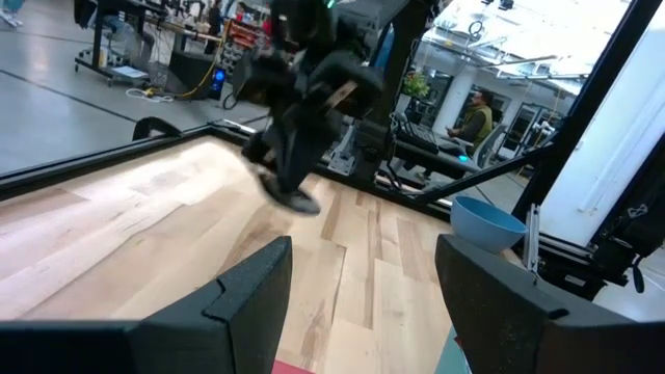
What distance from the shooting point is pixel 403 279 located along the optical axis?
466 millimetres

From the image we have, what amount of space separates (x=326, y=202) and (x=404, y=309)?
0.903 ft

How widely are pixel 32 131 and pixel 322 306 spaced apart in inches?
119.52

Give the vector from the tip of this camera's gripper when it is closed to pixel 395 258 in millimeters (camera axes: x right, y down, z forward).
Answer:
(82, 85, 407)

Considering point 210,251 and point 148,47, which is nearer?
point 210,251

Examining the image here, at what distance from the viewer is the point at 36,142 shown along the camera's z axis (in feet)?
7.477

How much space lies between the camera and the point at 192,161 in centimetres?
59.4

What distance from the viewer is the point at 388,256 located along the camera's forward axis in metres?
0.516

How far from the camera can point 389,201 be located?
76.0cm

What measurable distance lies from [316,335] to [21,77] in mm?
4508

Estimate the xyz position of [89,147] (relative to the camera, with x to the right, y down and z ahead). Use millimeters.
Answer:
(-1830, -324, 2485)

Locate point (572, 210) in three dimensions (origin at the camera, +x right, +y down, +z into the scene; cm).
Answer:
(264.0, 22.2, 372.2)

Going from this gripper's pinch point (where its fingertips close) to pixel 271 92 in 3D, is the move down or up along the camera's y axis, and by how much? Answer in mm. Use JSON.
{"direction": "up", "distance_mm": 120}

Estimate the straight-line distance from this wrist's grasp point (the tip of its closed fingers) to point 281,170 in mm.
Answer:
232

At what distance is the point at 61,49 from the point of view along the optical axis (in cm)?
479.3

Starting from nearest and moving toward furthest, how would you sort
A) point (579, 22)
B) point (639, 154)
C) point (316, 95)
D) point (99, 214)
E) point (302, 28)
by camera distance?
point (316, 95) → point (302, 28) → point (99, 214) → point (639, 154) → point (579, 22)

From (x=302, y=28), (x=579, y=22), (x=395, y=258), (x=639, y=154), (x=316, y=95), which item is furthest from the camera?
(x=579, y=22)

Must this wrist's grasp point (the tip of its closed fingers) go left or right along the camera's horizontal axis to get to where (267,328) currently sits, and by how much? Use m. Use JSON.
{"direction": "left", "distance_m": 0.026}

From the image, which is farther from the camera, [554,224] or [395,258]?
[554,224]

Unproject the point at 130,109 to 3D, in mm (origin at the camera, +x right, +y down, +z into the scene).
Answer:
(-2141, -845, 3489)

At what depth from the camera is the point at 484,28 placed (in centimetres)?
416.7

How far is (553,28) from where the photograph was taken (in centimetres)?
400.7

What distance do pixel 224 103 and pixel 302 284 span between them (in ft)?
15.880

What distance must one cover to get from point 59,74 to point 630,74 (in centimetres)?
612.7

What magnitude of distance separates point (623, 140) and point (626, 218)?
143.16 inches

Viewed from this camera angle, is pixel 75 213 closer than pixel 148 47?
Yes

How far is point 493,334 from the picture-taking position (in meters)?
0.075
